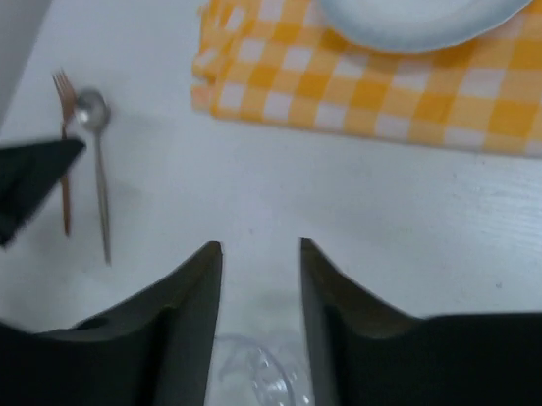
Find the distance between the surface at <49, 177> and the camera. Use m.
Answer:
Approximately 0.283 m.
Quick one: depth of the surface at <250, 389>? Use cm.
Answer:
It's 32.1 cm away.
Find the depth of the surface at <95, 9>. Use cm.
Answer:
51.5 cm.
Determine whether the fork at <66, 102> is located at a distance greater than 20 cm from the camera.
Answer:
yes
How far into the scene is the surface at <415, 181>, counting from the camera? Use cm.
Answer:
I'd estimate 29.4 cm.
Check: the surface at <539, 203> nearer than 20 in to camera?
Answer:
yes
